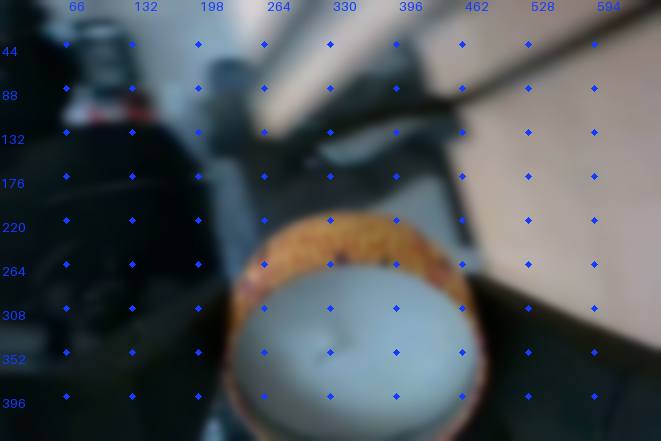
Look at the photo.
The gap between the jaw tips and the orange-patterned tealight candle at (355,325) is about 0.7 in.
